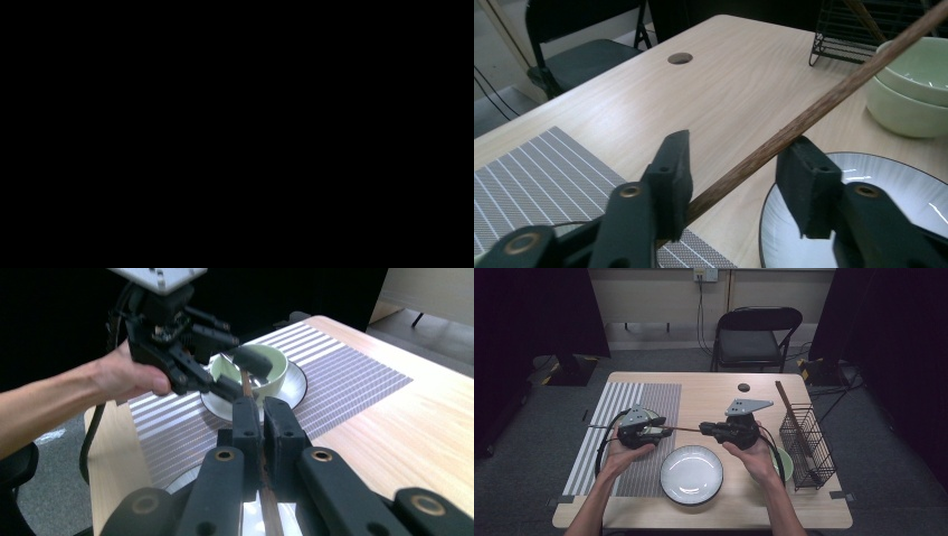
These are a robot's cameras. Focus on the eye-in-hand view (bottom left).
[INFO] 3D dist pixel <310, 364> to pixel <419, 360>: 200 millimeters
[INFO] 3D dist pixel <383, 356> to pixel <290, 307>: 1396 millimeters
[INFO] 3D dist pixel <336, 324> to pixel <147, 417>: 486 millimeters
